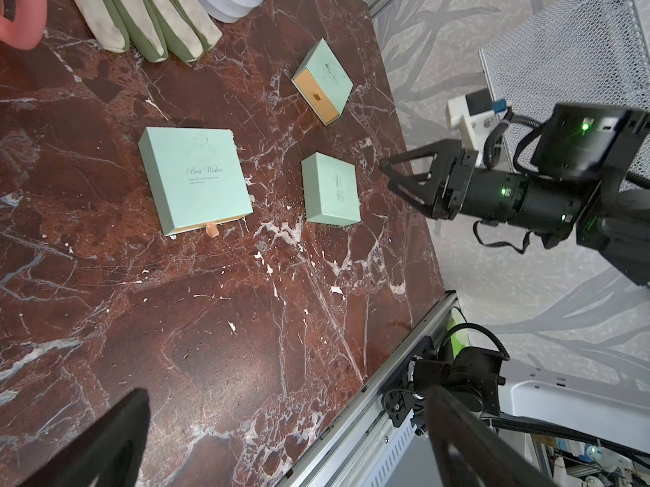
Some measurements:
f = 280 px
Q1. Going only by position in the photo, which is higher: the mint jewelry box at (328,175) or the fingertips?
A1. the mint jewelry box at (328,175)

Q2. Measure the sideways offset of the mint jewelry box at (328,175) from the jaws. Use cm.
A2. 6.3 cm right

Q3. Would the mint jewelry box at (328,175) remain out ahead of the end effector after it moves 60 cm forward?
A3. no

